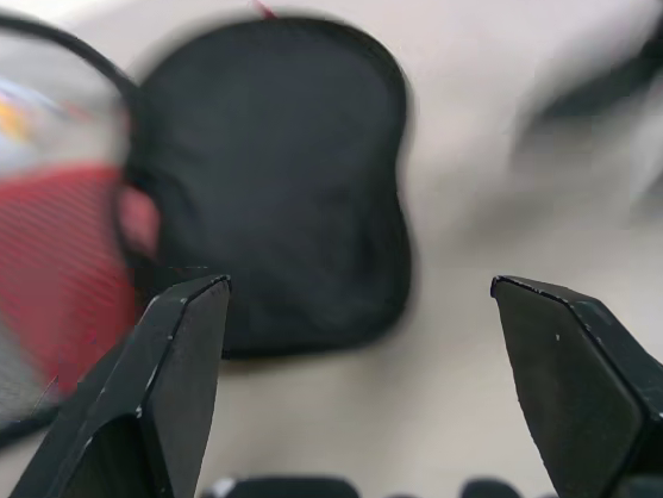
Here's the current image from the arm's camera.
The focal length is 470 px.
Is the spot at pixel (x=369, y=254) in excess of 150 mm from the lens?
Yes.
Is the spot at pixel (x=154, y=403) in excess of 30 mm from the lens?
Yes.
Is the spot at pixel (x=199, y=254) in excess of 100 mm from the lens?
Yes.
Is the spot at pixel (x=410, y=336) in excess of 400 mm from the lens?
No.
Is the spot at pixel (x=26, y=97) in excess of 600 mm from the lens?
No.
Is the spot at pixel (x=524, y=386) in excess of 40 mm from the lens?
Yes.
